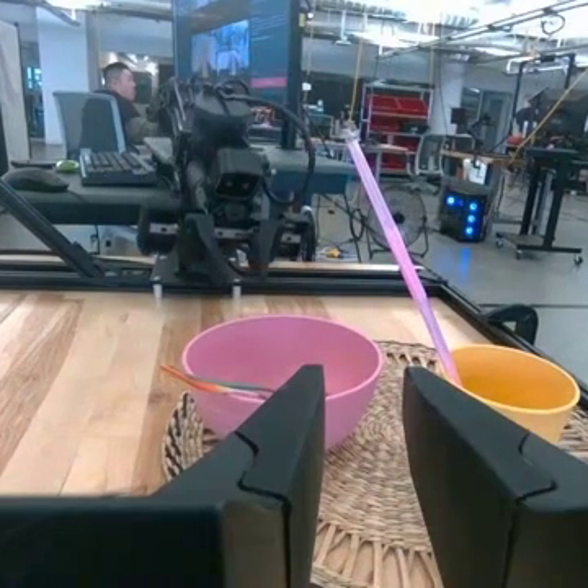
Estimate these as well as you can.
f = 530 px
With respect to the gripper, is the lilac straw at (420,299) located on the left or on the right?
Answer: right
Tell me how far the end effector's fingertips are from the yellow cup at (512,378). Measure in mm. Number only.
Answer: 269
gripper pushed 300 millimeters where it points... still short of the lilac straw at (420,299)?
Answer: No
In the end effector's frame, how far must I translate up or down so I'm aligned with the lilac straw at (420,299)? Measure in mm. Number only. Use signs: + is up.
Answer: -51
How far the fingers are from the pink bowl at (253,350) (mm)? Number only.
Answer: 360
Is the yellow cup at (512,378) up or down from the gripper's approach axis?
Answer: down
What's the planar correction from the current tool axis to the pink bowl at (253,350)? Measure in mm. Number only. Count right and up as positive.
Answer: [-65, -152]
